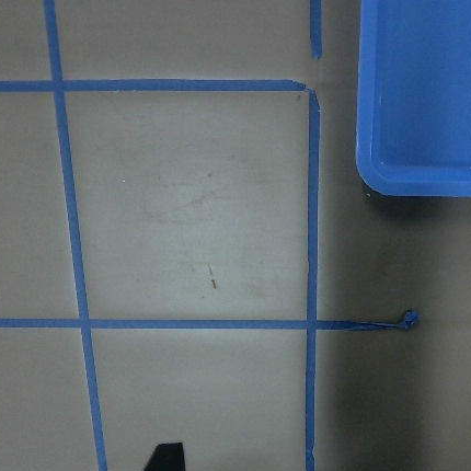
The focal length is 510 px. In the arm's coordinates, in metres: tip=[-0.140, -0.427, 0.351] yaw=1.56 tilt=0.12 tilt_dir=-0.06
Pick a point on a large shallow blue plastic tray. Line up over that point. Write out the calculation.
Large shallow blue plastic tray: at (445, 128)
Going straight down, the gripper lands at: (319, 240)
Gap right in the image ≈ 0.122 m
Gap up in the image ≈ 0.104 m
Image right, in the arm's axes = (cos(yaw), sin(yaw)) = (cos(1.56), sin(1.56)) = (0.011, 1.000)
Image up, in the arm's axes = (-sin(yaw), cos(yaw)) = (-1.000, 0.011)
Move = gap right * image right + gap up * image up = 0.122 * (0.011, 1.000) + 0.104 * (-1.000, 0.011) = (-0.103, 0.123) m
Target = tip + move = (-0.140, -0.427) + (-0.103, 0.123) = (-0.243, -0.304) m
Length of the move = sqrt((-0.103)^2 + 0.123^2) = 0.160 m
Already lined up (within 0.02 m)? 0.160 >= 0.02, so no
